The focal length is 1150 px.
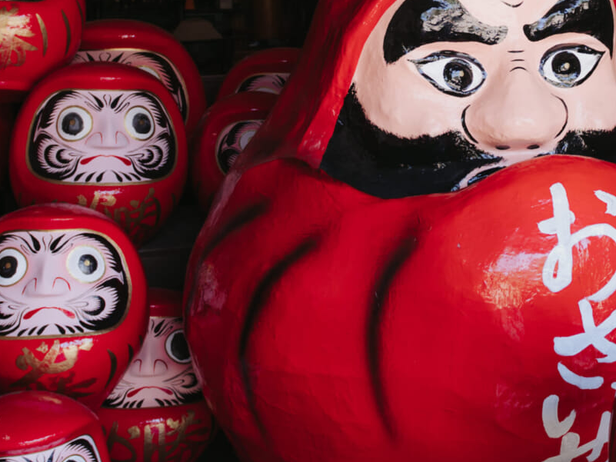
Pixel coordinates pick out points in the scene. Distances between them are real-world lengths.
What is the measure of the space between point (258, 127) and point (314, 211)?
105 cm

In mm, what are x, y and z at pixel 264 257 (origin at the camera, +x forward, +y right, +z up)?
(2430, -91, -53)

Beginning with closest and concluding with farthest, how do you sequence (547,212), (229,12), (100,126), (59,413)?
(547,212), (59,413), (100,126), (229,12)

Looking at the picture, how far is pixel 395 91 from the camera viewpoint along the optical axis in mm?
2347

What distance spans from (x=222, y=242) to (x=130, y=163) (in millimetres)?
713

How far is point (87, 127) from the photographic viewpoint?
3.14 meters

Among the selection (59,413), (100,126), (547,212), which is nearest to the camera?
(547,212)

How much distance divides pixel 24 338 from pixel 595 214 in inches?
55.4

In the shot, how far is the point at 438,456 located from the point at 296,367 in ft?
1.09

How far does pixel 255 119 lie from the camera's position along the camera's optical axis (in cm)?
344

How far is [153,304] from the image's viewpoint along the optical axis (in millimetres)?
3196

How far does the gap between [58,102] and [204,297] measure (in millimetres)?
861

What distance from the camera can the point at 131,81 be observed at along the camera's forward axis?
3177mm

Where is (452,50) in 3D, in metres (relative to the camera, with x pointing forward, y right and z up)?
(2.33, 0.30, 0.37)

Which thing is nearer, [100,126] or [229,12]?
[100,126]

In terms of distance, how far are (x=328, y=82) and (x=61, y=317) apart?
0.92 m

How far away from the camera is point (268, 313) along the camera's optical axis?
93.8 inches

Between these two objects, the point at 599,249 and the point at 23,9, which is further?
the point at 23,9

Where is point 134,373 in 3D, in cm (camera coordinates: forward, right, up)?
(310, -46, -37)

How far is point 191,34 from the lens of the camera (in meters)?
10.2

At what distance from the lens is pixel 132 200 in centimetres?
321

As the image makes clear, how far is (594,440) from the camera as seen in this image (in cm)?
229

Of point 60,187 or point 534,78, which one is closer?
point 534,78
